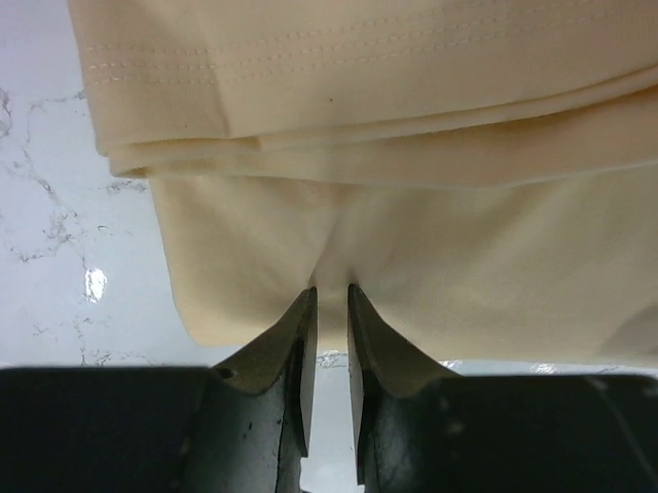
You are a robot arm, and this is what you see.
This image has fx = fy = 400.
[request] Can you tell how far pixel 224,97 is from the camera in meters?
[reply] about 0.105 m
[request] Which sits in front relative to the camera, pixel 247,133 or pixel 171,319?
[reply] pixel 247,133
[request] Pixel 43,28 to pixel 171,319, how far in meters?
[reply] about 0.127 m
[request] Where along the depth axis is pixel 439,240, counting from the camera in meters?
[reply] about 0.141 m
[request] From where this photo was taken, how far away is pixel 340,114 in meters?
[reply] about 0.106 m
[request] Pixel 439,240 to pixel 247,133, how far in meters?
[reply] about 0.074 m
